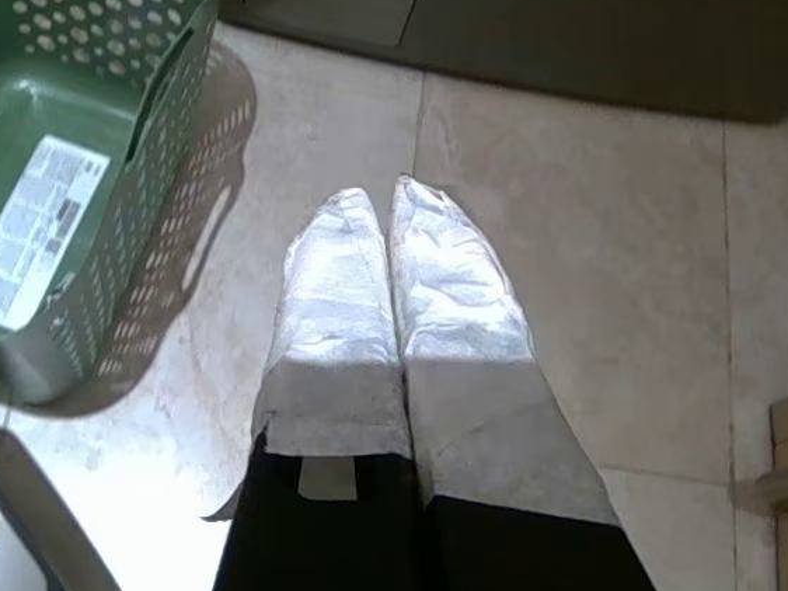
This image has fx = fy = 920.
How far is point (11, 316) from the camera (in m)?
0.84
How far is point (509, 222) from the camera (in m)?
0.94
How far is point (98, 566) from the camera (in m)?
0.77
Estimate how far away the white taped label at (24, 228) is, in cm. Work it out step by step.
True size ≈ 7.1 cm
Edge pixels: (0, 216), (65, 249)
Size in the image = √((65 - 0)² + (249 - 216)²) = 73 px
Depth = focal length · true size / size in the image = 920 · 7.1 / 73 = 89.5 cm
